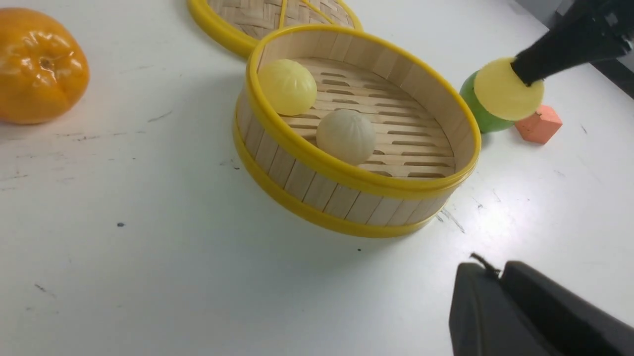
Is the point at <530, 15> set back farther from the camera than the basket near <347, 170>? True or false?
True
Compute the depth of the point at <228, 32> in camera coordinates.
48.3cm
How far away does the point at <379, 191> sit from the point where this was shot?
33.6cm
